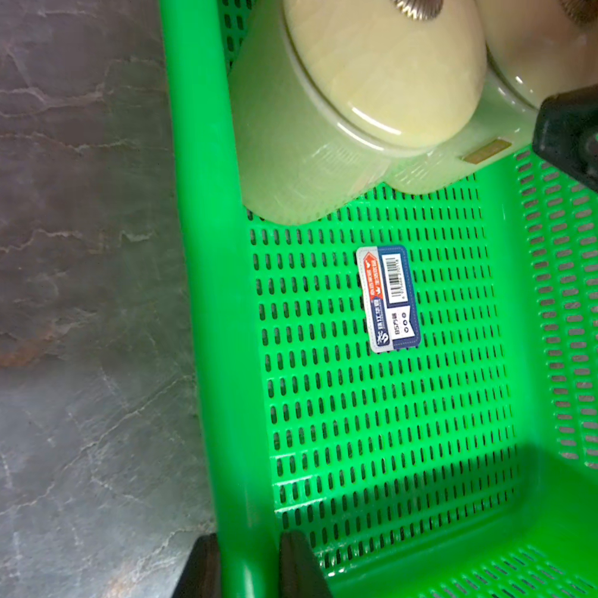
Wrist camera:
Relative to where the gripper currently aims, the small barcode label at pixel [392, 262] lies 0.082 m to the right and 0.014 m up.
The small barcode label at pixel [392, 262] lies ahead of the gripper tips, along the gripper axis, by 0.161 m.
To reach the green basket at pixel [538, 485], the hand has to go right.
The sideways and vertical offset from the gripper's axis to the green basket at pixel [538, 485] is 0.181 m to the right and 0.110 m down.
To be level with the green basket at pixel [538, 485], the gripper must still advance 0.120 m.
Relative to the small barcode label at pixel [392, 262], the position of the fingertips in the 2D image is lower.
